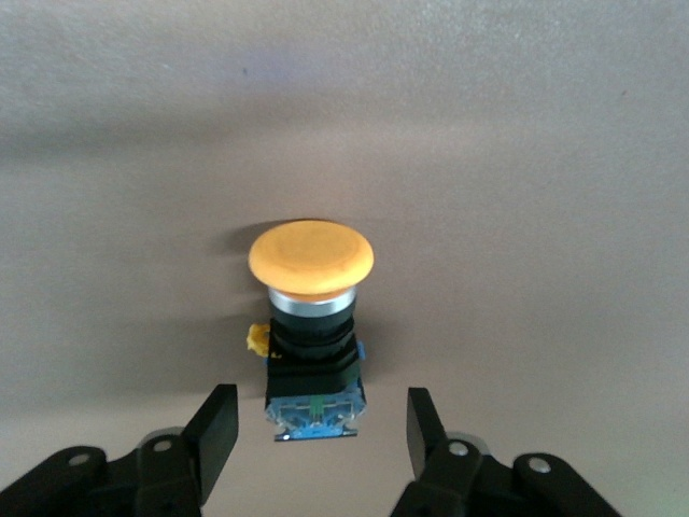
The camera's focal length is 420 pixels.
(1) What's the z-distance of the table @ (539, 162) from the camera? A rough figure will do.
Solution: 0.14 metres.
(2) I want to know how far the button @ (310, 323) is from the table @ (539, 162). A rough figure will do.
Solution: 0.10 metres.
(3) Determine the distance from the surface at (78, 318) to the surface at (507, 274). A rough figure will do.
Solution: 0.16 metres.
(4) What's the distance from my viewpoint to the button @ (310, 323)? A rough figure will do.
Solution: 0.13 metres.
